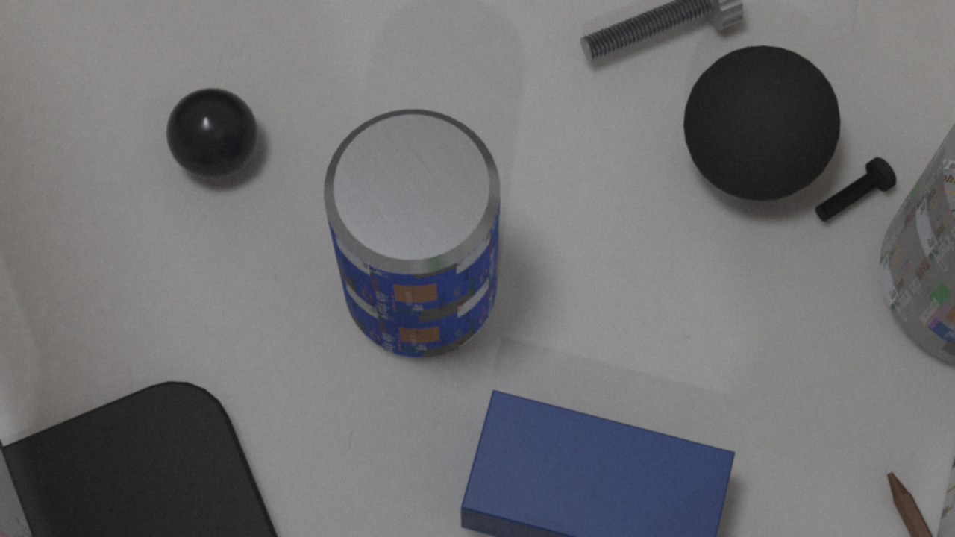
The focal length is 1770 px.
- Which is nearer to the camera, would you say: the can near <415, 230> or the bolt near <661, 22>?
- The can is closer.
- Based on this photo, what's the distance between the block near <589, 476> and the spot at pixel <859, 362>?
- It's about 14.1 centimeters.
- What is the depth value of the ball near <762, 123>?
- 72.9 centimeters, roughly.
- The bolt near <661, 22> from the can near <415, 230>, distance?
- Just about 20.1 centimeters.
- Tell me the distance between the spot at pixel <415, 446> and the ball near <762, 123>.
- That's roughly 19.8 centimeters.
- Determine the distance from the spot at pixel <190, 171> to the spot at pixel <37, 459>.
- Just about 13.8 centimeters.
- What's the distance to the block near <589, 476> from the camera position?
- It's about 70.3 centimeters away.
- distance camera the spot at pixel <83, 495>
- 73.3 centimeters, roughly.
